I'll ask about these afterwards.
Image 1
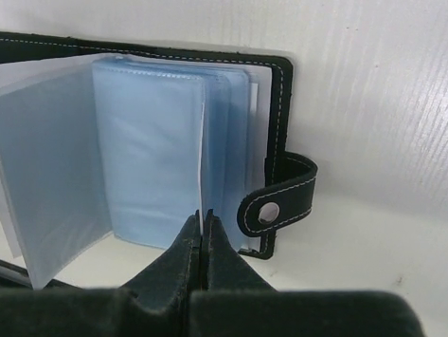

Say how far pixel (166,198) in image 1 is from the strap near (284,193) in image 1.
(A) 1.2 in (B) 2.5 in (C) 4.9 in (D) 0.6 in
(B) 2.5 in
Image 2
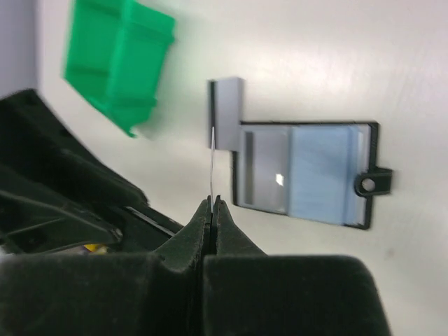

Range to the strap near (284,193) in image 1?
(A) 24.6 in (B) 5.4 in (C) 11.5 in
(B) 5.4 in
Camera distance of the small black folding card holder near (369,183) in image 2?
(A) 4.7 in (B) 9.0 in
(B) 9.0 in
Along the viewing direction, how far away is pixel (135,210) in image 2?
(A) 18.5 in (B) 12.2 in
(A) 18.5 in
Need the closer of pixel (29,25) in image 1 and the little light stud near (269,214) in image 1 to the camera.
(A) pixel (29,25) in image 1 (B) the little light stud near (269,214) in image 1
(B) the little light stud near (269,214) in image 1
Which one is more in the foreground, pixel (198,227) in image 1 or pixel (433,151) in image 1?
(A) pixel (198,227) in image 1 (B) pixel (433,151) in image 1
(A) pixel (198,227) in image 1
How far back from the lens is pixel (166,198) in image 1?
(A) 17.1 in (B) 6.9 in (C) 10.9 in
(B) 6.9 in
